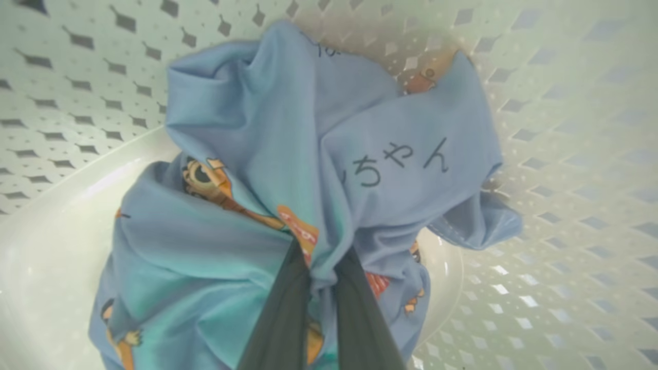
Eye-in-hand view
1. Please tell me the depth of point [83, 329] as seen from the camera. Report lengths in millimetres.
118 millimetres
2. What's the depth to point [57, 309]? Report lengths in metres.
0.11 metres
